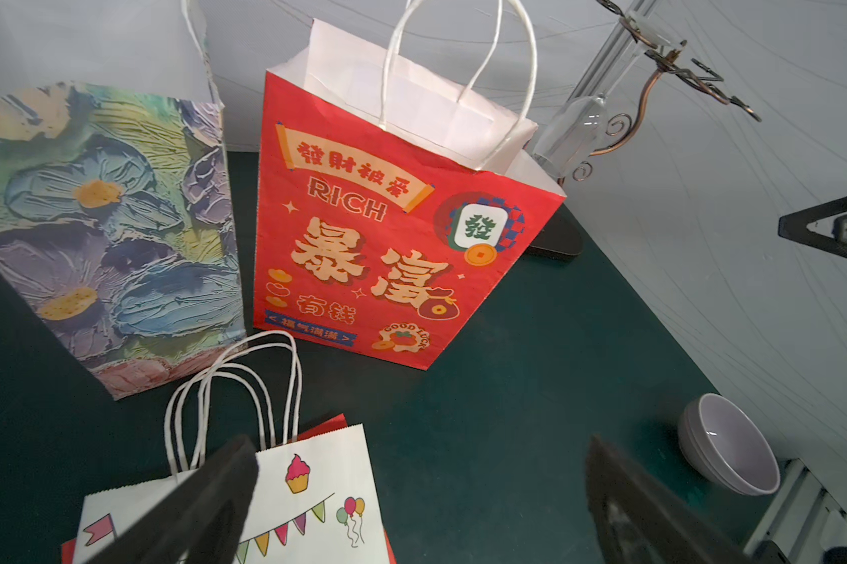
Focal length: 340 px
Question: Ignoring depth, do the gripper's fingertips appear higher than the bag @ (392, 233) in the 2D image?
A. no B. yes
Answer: A

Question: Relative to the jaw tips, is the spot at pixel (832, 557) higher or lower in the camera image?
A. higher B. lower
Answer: B

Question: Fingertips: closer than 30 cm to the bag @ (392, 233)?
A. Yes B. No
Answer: A

